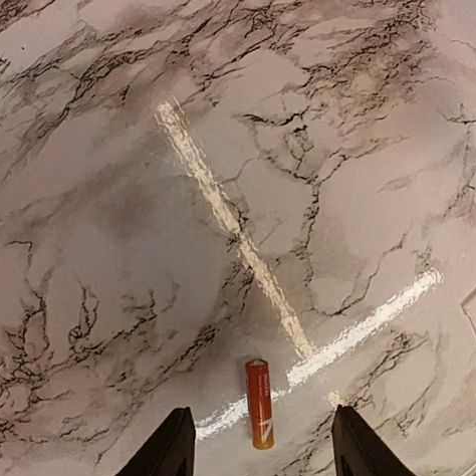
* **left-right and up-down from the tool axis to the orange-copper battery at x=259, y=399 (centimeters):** left 0.2 and down 3.3
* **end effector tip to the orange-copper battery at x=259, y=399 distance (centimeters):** 5.1
